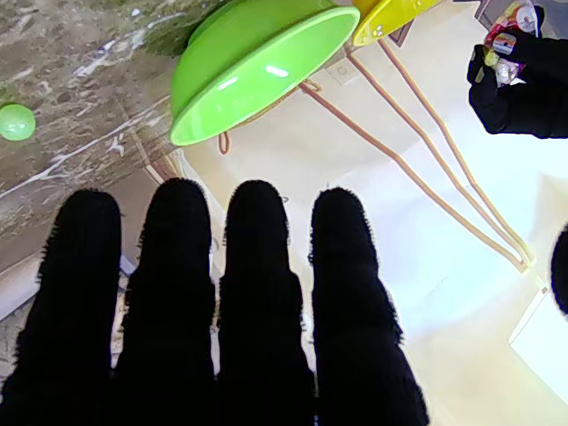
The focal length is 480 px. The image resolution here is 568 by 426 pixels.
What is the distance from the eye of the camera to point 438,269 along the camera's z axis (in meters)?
0.766

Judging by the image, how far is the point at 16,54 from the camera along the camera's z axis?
0.204m

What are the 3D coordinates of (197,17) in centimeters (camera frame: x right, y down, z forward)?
(-5.3, -12.0, 28.6)

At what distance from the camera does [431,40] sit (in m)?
0.908

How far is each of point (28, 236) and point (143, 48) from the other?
12.96 inches

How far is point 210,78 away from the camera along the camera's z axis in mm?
263

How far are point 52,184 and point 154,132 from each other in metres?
0.112

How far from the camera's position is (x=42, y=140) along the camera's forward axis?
12.27 inches

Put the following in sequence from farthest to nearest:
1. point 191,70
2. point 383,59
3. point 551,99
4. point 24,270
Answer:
1. point 383,59
2. point 24,270
3. point 551,99
4. point 191,70

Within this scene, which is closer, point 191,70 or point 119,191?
point 191,70

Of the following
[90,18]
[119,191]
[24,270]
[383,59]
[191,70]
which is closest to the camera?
[90,18]

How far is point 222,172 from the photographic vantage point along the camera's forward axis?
680 millimetres

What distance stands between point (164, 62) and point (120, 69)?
0.041 m

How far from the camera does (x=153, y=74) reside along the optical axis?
12.93 inches

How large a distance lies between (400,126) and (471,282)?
27.4 centimetres

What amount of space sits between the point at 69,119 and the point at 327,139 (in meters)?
0.503

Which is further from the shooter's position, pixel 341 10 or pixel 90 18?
pixel 341 10

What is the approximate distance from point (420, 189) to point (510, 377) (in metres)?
0.308

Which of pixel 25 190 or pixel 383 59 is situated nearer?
pixel 25 190

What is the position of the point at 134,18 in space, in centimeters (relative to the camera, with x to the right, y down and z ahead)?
(-7.7, -10.1, 23.9)

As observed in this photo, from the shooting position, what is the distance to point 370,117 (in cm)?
80.4

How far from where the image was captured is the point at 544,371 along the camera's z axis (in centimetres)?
77.0

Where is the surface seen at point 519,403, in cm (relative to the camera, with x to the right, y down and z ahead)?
(34.0, 27.7, 73.8)
